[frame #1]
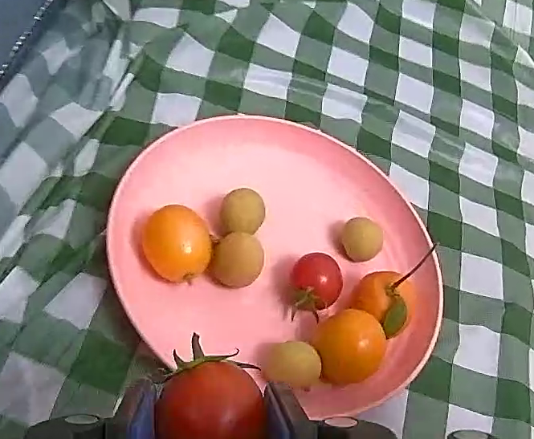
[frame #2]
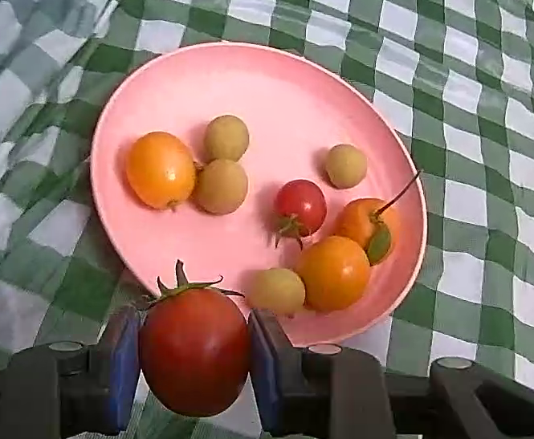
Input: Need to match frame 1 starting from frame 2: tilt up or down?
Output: up
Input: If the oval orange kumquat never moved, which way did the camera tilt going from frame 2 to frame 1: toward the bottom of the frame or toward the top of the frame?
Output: toward the top of the frame
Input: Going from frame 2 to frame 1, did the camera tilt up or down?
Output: up
